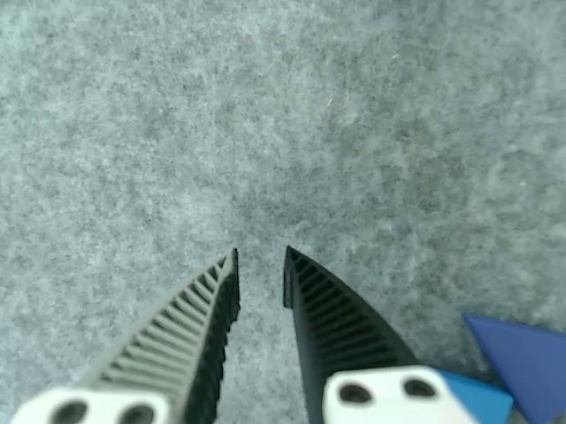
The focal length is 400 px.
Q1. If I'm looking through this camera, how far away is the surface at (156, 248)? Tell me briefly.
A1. Estimated at 5.7 inches.

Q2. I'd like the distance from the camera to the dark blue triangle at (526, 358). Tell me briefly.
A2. Its depth is about 5.2 inches.

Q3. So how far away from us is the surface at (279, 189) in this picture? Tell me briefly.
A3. Around 5.6 inches.

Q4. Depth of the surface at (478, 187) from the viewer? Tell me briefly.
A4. 5.4 inches, roughly.

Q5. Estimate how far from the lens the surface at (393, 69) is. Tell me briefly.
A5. 5.4 inches.

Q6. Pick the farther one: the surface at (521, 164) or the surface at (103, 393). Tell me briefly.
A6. The surface at (521, 164).

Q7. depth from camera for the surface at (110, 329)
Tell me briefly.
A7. Its depth is about 5.9 inches.

